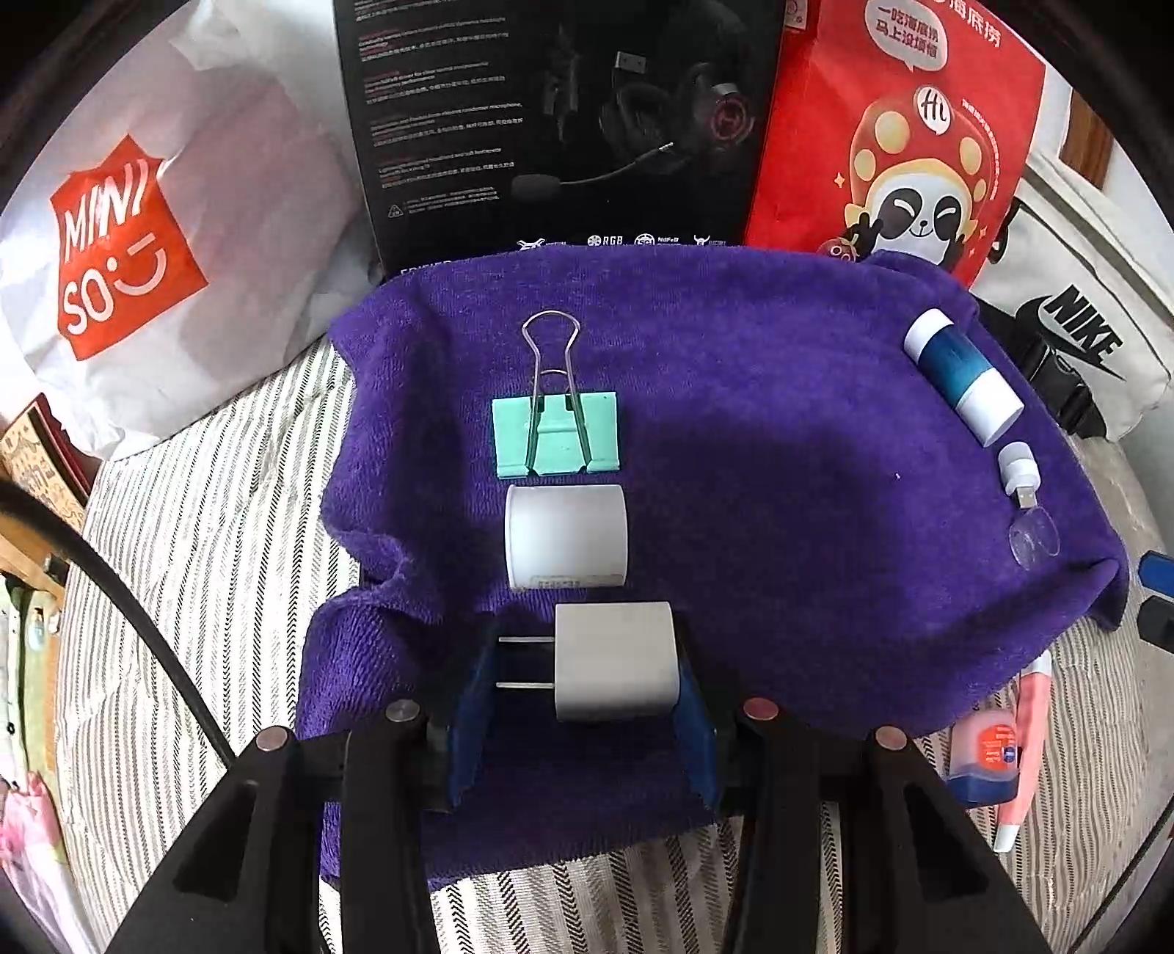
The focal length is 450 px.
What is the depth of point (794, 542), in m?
0.140
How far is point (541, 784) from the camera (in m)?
0.102
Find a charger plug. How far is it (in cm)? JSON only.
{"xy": [615, 663], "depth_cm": 9.4}
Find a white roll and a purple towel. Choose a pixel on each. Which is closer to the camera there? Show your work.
White roll: pixel (567, 536), depth ≈ 11.2 cm
Purple towel: pixel (771, 456), depth ≈ 15.8 cm
Comparison: 11.2 < 15.8
Closer: white roll
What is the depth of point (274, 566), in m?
0.139
